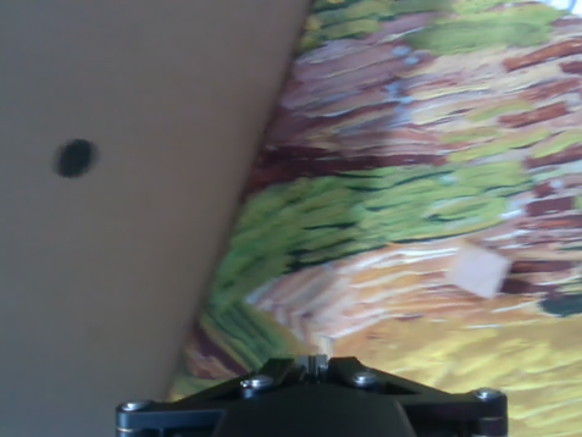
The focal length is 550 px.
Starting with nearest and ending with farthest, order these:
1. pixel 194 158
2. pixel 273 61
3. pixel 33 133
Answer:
pixel 33 133 → pixel 194 158 → pixel 273 61

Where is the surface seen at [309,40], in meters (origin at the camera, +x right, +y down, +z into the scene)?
(0.013, -0.130, 0.402)

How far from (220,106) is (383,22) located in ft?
0.441

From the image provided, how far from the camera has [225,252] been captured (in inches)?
16.75

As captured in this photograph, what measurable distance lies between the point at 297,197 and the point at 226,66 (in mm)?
109

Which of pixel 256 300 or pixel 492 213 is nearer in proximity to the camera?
pixel 492 213

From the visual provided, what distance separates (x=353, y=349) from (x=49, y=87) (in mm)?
274

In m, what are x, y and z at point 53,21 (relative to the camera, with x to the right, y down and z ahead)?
(-0.111, -0.092, 0.265)

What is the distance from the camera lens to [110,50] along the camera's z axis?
29.3cm

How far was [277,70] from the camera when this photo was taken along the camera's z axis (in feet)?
1.316

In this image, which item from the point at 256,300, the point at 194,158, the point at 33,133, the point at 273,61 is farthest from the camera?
the point at 256,300

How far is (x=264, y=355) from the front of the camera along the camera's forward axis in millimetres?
431

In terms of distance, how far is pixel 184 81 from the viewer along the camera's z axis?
1.113 feet

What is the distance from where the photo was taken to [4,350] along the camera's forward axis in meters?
0.311

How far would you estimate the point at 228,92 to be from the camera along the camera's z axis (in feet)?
1.217

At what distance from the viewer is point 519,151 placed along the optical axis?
1.275ft

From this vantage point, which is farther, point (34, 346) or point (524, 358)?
point (524, 358)

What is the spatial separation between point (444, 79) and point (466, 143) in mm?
49

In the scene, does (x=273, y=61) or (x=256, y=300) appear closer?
(x=273, y=61)

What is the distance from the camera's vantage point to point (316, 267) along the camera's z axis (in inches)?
16.51

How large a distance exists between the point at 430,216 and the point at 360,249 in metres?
0.057

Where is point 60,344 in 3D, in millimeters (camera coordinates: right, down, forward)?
(-137, 75, 340)
